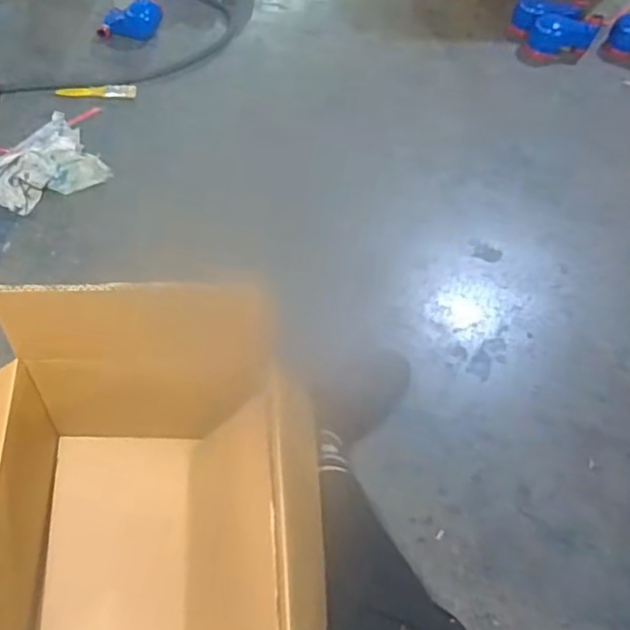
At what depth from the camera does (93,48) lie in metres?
1.27

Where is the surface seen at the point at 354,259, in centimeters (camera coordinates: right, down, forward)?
(5.8, -9.7, 104.2)

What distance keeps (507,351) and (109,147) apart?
0.79 metres

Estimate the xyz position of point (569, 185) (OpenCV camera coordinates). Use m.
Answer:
(0.485, -0.265, 1.318)

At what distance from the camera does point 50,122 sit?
3.770ft

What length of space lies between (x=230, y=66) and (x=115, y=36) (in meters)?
0.27

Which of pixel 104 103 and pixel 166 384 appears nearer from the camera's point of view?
pixel 166 384

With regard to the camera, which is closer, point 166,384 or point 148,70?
point 166,384

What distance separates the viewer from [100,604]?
2.506 feet

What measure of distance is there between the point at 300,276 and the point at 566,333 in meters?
0.45

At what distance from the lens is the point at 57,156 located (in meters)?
1.04

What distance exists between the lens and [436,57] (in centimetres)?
142.6

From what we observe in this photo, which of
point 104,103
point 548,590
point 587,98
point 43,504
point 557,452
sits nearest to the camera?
point 43,504

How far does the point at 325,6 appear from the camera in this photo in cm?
150.6

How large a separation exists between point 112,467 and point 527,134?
107.9 centimetres

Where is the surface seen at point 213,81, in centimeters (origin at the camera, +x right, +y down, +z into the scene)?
(-22.8, -52.7, 131.4)

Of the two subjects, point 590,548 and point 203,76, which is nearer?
point 590,548

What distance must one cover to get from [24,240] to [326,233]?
20.49 inches

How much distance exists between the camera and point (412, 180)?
118.2cm

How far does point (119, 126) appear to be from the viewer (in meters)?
1.18

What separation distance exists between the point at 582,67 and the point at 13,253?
1.32 metres

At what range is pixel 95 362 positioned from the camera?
2.842 feet

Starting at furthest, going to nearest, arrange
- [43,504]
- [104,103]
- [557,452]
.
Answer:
[104,103], [557,452], [43,504]
